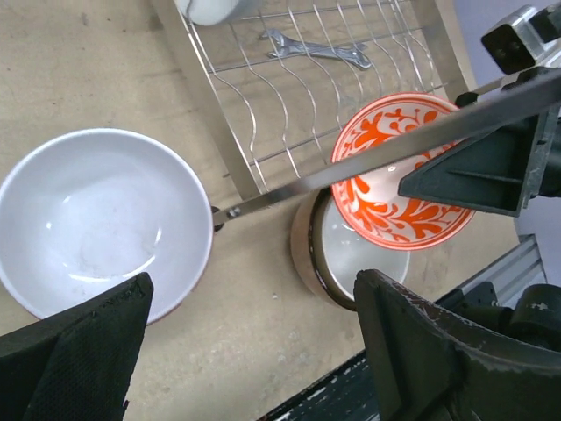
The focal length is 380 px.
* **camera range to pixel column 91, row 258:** 9.3 in
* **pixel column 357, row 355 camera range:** 16.3 in
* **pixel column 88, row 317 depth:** 3.8 in
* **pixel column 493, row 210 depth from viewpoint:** 10.2 in
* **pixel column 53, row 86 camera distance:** 11.1 in
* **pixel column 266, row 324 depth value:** 14.0 in
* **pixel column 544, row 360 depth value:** 2.4 in
